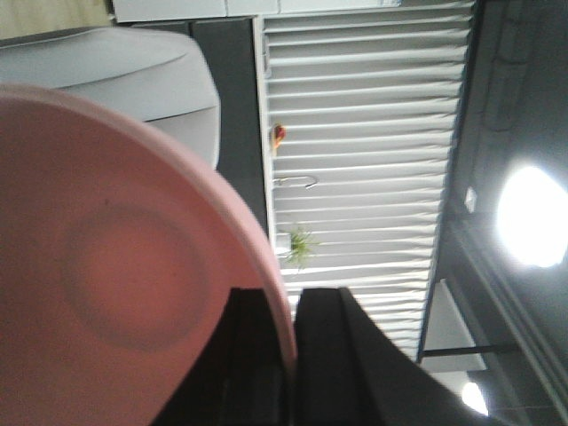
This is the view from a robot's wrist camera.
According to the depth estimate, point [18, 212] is 14.7 cm from the camera.
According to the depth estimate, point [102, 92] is 95.3 cm from the camera.
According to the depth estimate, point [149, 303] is 16.7 cm from the camera.
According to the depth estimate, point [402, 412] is 7.1 cm from the camera.
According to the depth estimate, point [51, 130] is 12.1 cm from the camera.
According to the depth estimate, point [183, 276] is 16.5 cm from the camera.
